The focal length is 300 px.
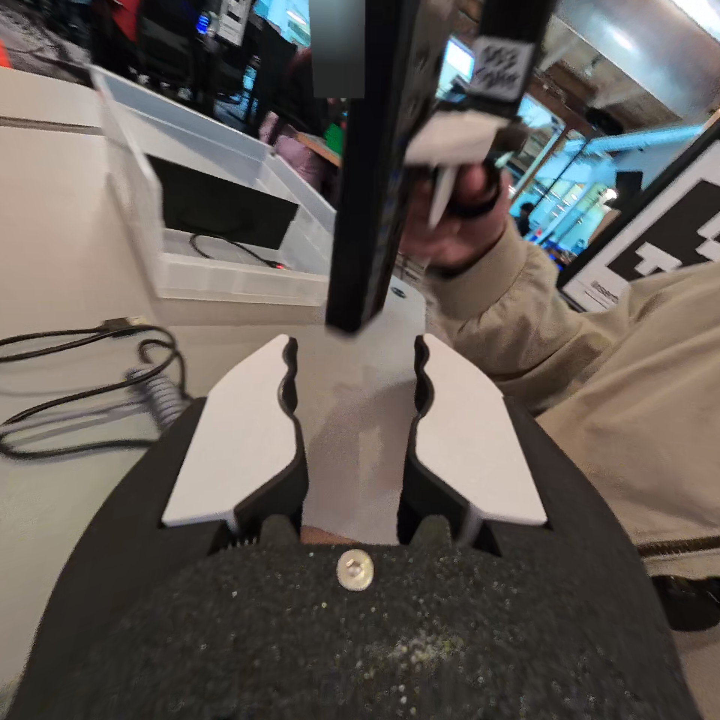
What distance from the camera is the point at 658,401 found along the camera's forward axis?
24.3 centimetres

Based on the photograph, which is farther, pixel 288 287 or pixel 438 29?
pixel 288 287

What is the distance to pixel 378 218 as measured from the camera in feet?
0.480

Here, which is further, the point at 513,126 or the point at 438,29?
the point at 513,126

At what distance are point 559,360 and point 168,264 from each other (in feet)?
1.293

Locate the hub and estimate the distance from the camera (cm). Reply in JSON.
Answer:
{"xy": [370, 175], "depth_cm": 13.4}

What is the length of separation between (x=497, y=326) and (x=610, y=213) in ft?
8.200

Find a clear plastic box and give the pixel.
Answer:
[233,272]

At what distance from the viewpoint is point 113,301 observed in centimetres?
24.7

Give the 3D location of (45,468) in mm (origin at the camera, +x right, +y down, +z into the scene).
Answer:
(-160, 55, 154)

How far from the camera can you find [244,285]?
305 millimetres

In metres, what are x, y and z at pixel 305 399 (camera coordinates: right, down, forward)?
(-0.050, 0.036, 0.275)

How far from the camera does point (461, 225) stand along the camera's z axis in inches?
9.52

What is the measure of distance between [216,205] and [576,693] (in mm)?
446

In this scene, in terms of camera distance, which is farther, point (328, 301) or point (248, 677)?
point (328, 301)

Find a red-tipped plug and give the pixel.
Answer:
[278, 266]

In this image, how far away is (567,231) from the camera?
9.599ft

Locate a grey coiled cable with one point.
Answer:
(152, 389)

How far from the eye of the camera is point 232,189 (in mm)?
359

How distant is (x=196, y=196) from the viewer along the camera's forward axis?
34.6 cm

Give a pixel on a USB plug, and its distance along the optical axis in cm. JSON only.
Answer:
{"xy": [120, 323], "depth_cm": 22.9}

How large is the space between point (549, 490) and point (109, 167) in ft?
1.751
